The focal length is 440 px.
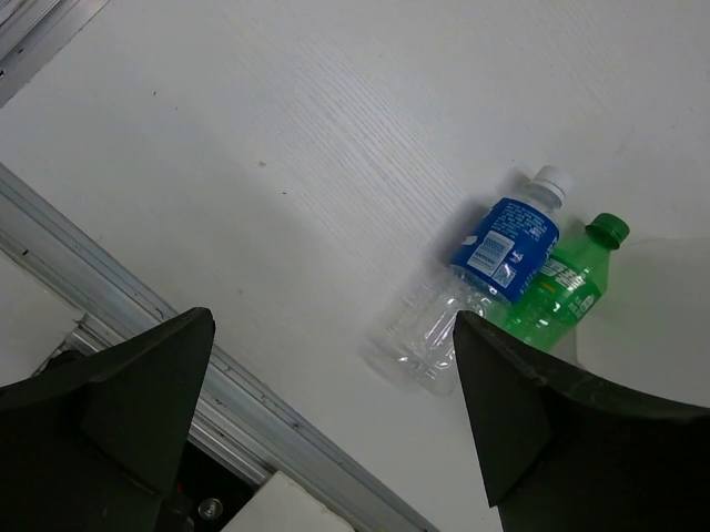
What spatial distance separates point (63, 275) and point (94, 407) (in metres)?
0.30

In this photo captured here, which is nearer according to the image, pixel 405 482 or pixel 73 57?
pixel 73 57

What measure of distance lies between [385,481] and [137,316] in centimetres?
26.8

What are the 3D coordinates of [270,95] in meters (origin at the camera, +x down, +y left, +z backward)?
(-0.136, 0.060, -0.339)

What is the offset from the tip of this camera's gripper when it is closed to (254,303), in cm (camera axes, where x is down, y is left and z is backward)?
(1.1, 7.1, -21.2)

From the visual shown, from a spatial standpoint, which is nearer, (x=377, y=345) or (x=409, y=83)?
(x=409, y=83)

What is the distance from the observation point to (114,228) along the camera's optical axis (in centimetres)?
33.4

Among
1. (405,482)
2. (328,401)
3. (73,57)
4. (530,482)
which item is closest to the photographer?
(530,482)

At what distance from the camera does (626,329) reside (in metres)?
0.36

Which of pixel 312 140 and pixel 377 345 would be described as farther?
pixel 377 345

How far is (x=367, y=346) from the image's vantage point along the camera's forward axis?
1.261 ft

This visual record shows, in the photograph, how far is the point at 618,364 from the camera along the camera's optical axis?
1.198 feet

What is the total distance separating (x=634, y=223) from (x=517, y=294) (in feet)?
0.59

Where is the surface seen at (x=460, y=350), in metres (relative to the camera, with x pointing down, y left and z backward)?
(0.026, -0.037, -0.141)

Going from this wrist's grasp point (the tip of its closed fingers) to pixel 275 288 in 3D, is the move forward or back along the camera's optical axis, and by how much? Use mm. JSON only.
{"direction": "forward", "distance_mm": 213}

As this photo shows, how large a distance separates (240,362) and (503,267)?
0.23m

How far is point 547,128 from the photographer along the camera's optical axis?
385mm

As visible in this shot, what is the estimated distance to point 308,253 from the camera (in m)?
0.36

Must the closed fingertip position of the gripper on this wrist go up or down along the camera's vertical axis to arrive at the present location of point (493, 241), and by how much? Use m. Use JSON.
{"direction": "up", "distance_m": 0.039}

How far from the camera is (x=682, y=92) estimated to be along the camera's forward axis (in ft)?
1.32

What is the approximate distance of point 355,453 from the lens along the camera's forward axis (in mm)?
398

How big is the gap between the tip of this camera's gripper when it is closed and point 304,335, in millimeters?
229

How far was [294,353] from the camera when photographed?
373mm

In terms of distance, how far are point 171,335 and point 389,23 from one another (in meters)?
0.33

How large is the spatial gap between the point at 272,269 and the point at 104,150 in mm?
155

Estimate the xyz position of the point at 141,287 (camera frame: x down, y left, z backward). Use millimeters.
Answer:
(14, 163, -344)

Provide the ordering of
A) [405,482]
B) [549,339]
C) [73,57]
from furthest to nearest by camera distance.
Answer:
[405,482]
[549,339]
[73,57]
